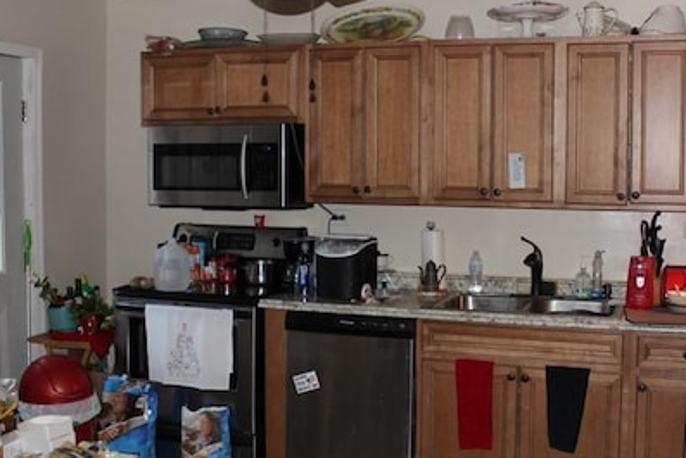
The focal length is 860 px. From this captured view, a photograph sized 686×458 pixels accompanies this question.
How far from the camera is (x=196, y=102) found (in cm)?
437

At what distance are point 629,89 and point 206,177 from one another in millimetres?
2069

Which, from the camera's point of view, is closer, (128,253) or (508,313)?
(508,313)

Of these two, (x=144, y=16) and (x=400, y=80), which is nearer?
(x=400, y=80)

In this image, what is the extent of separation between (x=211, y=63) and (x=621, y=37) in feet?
6.48

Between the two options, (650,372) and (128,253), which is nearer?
(650,372)

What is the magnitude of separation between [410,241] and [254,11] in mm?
1501

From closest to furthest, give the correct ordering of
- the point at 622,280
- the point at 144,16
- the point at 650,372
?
the point at 650,372
the point at 622,280
the point at 144,16

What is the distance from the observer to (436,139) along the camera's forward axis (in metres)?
3.96

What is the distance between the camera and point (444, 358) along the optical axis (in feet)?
12.2

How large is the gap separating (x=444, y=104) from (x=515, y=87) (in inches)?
13.1

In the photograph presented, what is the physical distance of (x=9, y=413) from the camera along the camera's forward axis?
255cm

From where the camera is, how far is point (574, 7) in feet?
13.4

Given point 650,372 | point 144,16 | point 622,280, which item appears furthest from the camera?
point 144,16

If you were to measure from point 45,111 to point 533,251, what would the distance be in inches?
103

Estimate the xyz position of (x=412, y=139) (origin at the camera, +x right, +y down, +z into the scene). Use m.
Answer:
(0.32, -0.42, 3.99)

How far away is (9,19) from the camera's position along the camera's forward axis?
14.0 feet

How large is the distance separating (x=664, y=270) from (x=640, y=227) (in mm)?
287

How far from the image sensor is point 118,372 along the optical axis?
4.27 metres

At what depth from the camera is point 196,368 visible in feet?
13.3

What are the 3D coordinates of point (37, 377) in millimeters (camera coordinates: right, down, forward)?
(-1154, 560, 3310)

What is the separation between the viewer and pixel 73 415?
330cm

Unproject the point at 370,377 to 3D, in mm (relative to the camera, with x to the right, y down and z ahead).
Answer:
(123, 652, 3783)
